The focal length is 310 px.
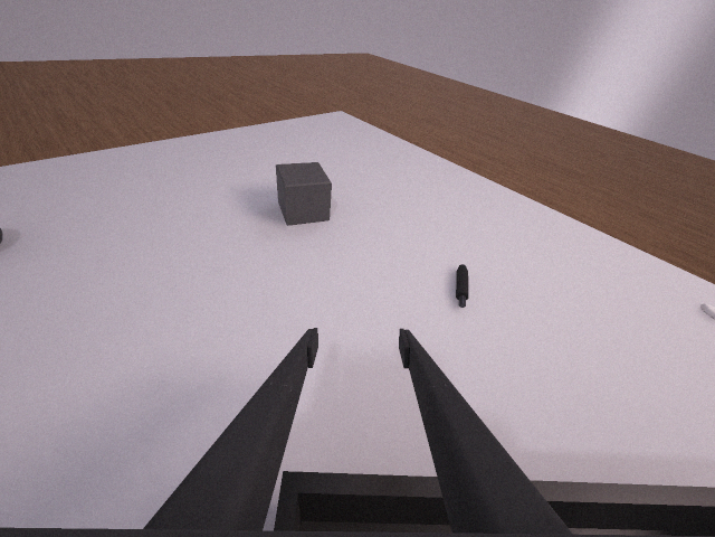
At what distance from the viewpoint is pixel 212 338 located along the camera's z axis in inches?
8.38

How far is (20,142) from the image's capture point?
1685 millimetres

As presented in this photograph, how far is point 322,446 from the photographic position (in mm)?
171

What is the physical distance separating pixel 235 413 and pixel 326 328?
81 mm

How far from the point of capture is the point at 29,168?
1.115 feet

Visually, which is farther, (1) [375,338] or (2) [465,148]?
(2) [465,148]

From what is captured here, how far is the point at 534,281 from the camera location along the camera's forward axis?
297 mm

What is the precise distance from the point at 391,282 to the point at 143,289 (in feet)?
0.65

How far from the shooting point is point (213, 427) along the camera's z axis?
0.565ft

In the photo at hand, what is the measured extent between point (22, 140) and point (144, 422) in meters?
2.46

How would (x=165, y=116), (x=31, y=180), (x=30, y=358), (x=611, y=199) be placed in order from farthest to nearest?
(x=165, y=116), (x=611, y=199), (x=31, y=180), (x=30, y=358)

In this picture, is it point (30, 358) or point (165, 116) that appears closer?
point (30, 358)

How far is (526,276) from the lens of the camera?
30.0cm

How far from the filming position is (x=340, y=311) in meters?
0.24

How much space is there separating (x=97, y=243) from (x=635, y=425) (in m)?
0.43

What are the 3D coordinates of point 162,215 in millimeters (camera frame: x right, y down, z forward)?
(-195, -53, 306)

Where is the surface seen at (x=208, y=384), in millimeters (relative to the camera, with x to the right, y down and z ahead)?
(-92, 72, 190)
